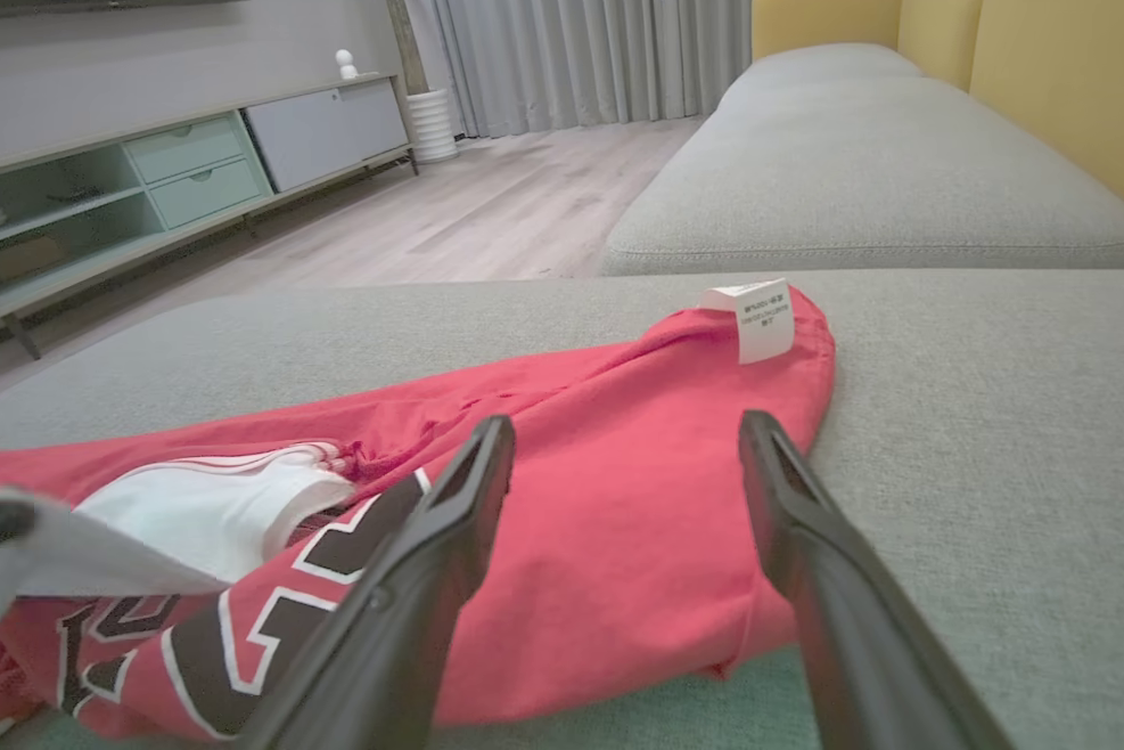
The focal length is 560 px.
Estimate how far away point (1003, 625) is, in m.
0.158
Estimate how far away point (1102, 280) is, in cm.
33.5
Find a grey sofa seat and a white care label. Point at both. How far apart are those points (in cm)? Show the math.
Grey sofa seat: pixel (1105, 535), depth ~ 17.6 cm
White care label: pixel (756, 301), depth ~ 22.9 cm
Difference in the image plane ~ 13.0 cm
Depth difference = 22.9 - 17.6 = 5.3 cm
Total distance = sqrt(difference in the image plane**2 + depth difference**2) = sqrt(13.0**2 + 5.3**2) = 14.0 cm
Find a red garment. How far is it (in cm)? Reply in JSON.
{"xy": [624, 600], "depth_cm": 14.7}
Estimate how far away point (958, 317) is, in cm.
30.3
